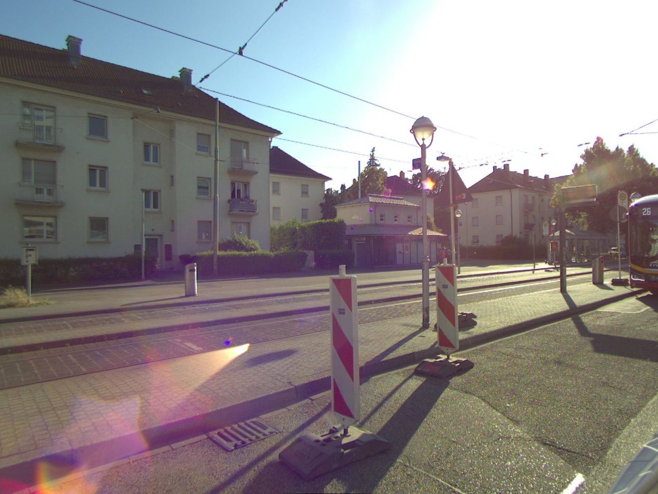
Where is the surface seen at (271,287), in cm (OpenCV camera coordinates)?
(-224, 154, 1591)

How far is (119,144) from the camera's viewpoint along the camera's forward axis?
2431 centimetres

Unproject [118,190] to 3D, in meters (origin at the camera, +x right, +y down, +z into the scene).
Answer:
(-12.56, -3.22, 24.28)

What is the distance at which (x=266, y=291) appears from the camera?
14552mm

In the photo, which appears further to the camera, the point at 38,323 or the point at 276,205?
the point at 276,205

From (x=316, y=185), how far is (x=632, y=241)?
40658 mm

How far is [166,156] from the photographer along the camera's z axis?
1053 inches

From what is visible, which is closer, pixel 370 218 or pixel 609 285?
pixel 609 285

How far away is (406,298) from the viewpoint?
12.5 meters

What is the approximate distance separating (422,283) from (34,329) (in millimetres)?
13973

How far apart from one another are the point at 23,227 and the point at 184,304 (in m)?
15.2

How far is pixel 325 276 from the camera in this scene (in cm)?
2261

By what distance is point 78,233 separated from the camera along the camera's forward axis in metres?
22.9

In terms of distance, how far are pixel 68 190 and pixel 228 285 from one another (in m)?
12.1

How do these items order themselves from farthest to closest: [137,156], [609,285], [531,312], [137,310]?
[137,156]
[609,285]
[137,310]
[531,312]

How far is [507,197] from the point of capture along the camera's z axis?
6169cm

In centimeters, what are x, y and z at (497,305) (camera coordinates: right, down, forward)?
(407, 135, 988)

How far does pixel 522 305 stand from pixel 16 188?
2403 cm

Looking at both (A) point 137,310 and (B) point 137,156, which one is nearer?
(A) point 137,310

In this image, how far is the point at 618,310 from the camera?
9.86 m

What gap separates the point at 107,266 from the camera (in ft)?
66.7

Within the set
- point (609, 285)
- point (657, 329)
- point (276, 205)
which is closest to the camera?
point (657, 329)

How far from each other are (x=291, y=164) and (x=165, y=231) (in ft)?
86.2
